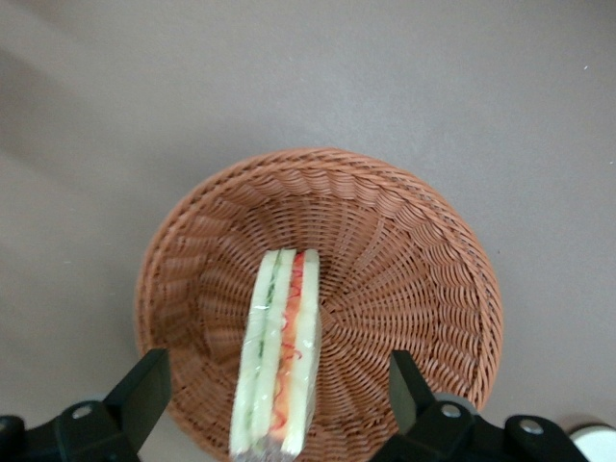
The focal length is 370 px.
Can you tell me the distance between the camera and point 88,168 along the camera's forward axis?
13.54 inches

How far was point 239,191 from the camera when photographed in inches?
11.43

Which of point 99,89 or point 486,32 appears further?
point 99,89

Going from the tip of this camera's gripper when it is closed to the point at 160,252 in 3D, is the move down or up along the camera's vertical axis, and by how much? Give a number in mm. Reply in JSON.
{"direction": "up", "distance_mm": 39}

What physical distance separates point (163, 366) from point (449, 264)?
226 millimetres

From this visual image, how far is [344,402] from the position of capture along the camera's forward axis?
35.0 centimetres

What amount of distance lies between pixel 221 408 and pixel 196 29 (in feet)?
1.103

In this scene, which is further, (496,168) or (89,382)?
(89,382)

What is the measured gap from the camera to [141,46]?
0.320 metres

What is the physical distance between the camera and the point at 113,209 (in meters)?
0.349

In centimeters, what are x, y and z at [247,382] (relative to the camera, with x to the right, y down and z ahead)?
(-4.3, 9.9, 25.2)

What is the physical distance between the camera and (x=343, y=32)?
303 mm

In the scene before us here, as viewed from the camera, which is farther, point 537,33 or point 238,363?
point 238,363

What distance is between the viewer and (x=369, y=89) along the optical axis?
0.309m

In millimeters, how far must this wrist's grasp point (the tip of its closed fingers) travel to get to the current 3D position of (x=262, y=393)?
101

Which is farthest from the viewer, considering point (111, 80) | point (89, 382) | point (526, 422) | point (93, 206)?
point (89, 382)

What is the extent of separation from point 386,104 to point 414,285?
6.11 inches

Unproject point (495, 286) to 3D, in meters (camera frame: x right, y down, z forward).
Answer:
(0.135, 0.037, 0.271)

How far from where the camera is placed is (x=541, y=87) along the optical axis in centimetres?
29.7

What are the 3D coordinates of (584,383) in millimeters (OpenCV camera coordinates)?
(250, 134, 339)

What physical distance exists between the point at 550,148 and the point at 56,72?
16.93 inches

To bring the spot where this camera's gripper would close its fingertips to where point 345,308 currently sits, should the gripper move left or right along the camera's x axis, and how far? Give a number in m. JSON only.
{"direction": "right", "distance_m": 0.043}

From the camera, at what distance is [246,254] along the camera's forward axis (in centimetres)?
33.3

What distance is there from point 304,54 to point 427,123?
11.8 cm

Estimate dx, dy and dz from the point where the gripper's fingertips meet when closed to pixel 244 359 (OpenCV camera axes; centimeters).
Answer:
(-3.4, 3.4, 9.8)

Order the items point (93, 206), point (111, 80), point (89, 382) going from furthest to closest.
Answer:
point (89, 382), point (93, 206), point (111, 80)

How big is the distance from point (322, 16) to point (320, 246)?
19.0 cm
